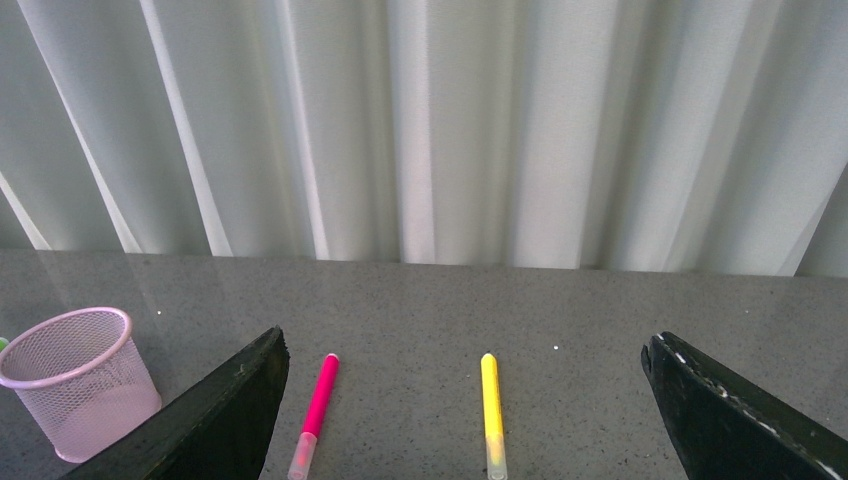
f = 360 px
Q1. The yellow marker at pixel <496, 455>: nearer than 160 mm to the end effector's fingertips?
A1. no

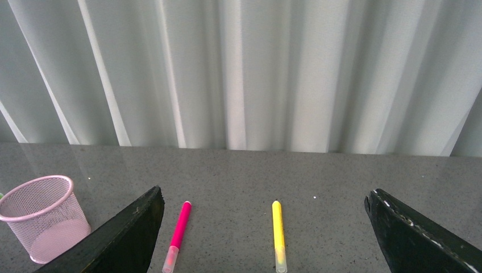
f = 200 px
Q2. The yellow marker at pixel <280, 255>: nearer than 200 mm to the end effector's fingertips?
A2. no

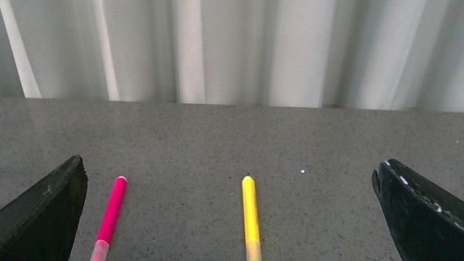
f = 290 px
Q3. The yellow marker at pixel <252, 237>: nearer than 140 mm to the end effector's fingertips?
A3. no

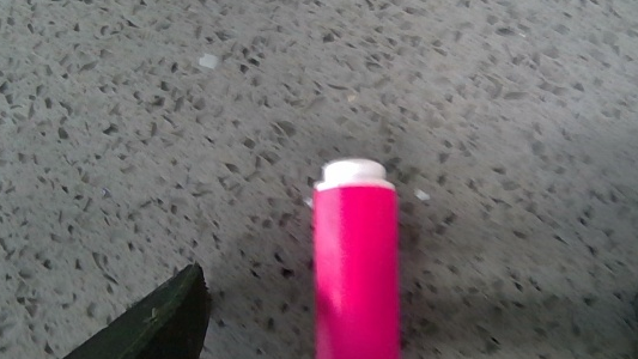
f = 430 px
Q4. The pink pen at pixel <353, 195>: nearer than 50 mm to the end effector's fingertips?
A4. yes

